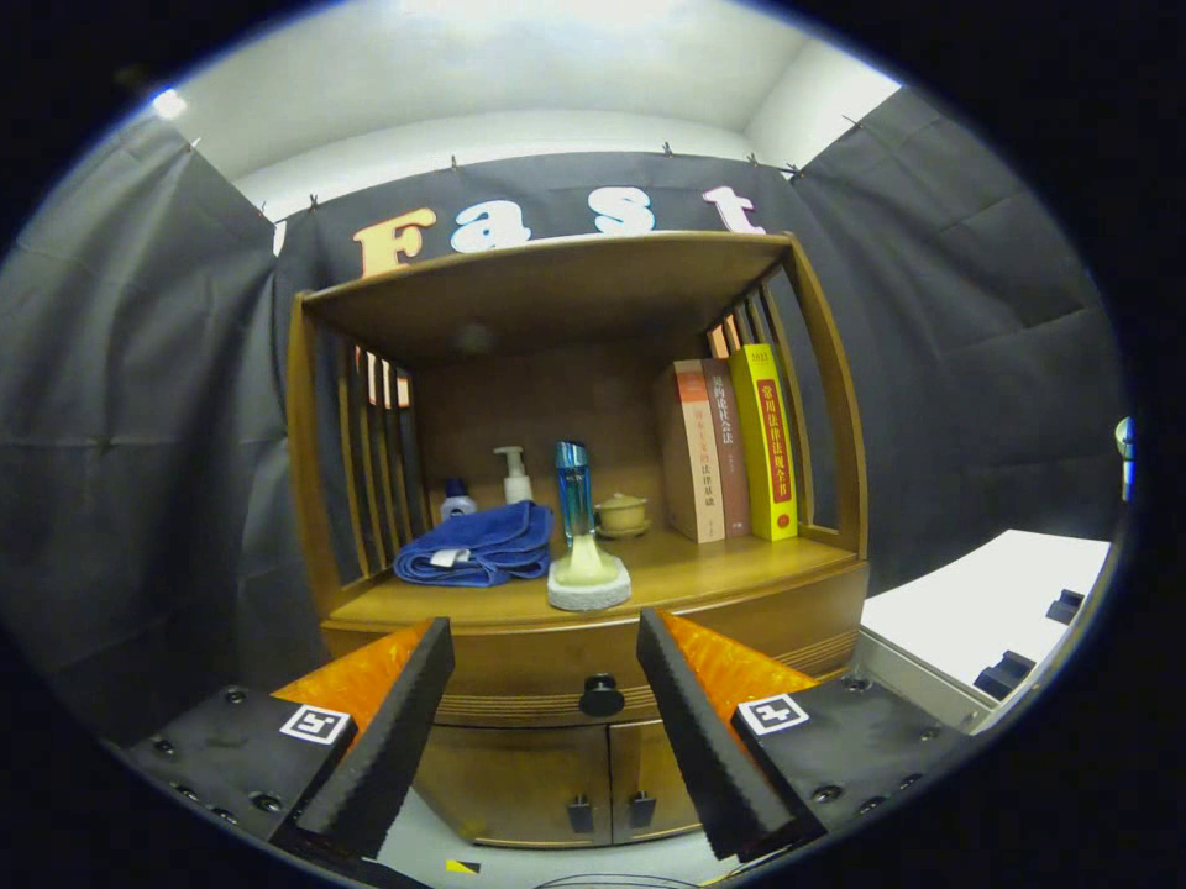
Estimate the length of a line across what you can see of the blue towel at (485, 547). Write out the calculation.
True size ~ 20.5 cm
Edge pixels: (394, 565), (550, 535)
Size in pixels = sqrt((550 - 394)**2 + (565 - 535)**2) = 159 px
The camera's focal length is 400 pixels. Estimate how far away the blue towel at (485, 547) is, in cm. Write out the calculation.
Distance from the camera = focal length * true size / size in pixels = 400 * 20.5 / 159 = 51.6 cm
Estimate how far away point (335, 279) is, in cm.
124.2
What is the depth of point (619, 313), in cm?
58.7
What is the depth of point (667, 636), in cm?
11.9
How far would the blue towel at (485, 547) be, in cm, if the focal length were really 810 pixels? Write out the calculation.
Distance from the camera = focal length * true size / size in pixels = 810 * 20.5 / 159 = 104.4 cm
